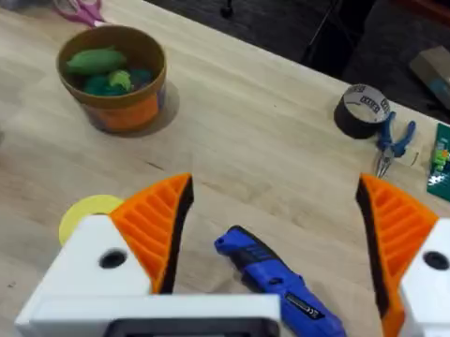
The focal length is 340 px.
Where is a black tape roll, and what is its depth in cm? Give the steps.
Position in the image: (360, 124)
Edges: (347, 134), (375, 89)
Size in the image = √((375 - 347)² + (134 - 89)²) = 53 px
True size ≈ 9.4 cm
Distance from the camera = focal length × true size / size in the image = 340 × 9.4 / 53 = 60.3 cm
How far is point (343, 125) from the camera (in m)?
0.59
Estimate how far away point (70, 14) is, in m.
0.62
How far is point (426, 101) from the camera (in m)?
1.84
